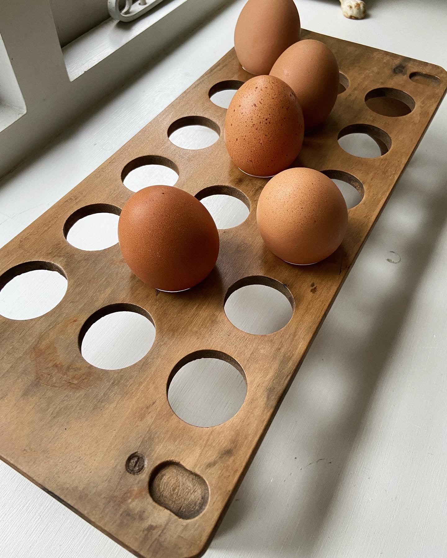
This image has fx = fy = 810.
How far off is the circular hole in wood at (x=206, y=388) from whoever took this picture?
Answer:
~39.9 centimetres
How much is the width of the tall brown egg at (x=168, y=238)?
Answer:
~4.7 centimetres
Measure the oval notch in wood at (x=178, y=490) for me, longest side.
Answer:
~2.4 centimetres
